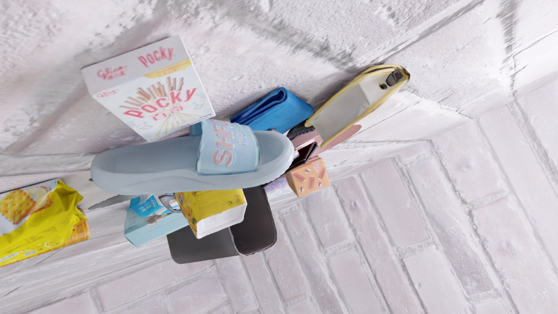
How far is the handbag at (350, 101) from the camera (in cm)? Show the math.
Endpoints: (315, 130), (401, 66)
Physical span ≈ 18.1 cm
Apparent span = √((401 - 315)² + (130 - 66)²) = 107 px
Focal length ≈ 400 px
Distance = focal length × physical span / apparent span = 400 × 18.1 / 107 = 67.7 cm
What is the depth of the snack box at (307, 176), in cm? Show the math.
Endpoints: (288, 184), (326, 168)
Physical span ≈ 10.9 cm
Apparent span = √((326 - 288)² + (184 - 168)²) = 41 px
Distance = focal length × physical span / apparent span = 400 × 10.9 / 41 = 106.3 cm
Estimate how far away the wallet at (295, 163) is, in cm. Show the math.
Endpoints: (261, 187), (317, 142)
Physical span ≈ 14.8 cm
Apparent span = √((317 - 261)² + (187 - 142)²) = 72 px
Distance = focal length × physical span / apparent span = 400 × 14.8 / 72 = 82.2 cm
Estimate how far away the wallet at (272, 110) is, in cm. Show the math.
Endpoints: (230, 121), (313, 109)
Physical span ≈ 12.6 cm
Apparent span = √((313 - 230)² + (121 - 109)²) = 84 px
Distance = focal length × physical span / apparent span = 400 × 12.6 / 84 = 60.0 cm
